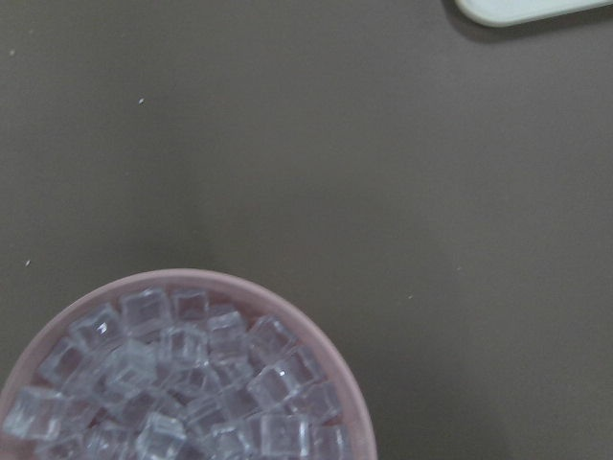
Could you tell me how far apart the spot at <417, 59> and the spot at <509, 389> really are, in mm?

I get 254 millimeters.

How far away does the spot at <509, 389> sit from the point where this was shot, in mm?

It's 313 millimeters away.

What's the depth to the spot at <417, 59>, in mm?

About 349 millimeters.

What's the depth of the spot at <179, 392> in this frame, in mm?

That's 273 millimeters.

